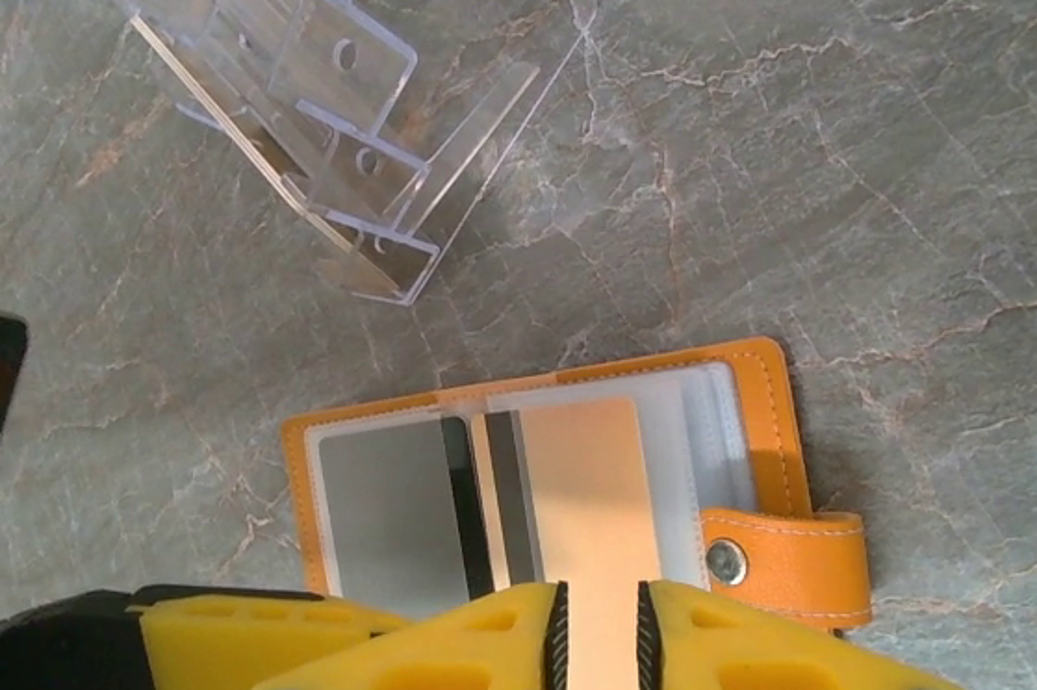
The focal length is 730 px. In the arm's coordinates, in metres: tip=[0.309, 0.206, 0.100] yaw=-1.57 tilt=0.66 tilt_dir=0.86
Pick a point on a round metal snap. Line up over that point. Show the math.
Round metal snap: pixel (728, 564)
Where the gripper would land: (781, 488)
Error right in the image ≈ -0.007 m
Error up in the image ≈ -0.015 m
Image right, in the arm's axes = (cos(yaw), sin(yaw)) = (cos(-1.57), sin(-1.57)) = (0.001, -1.000)
Image up, in the arm's axes = (-sin(yaw), cos(yaw)) = (1.000, 0.001)
Move = error right × image right + error up × image up = -0.007 × (0.001, -1.000) + (-0.015) × (1.000, 0.001) = (-0.015, 0.007) m
New position = tip + move = (0.309, 0.206) + (-0.015, 0.007) = (0.294, 0.213) m
Length of the move = √((-0.015)² + 0.007²) = 0.017 m
Lined up to begin with (within 0.02 m)? 0.017 < 0.02, so yes
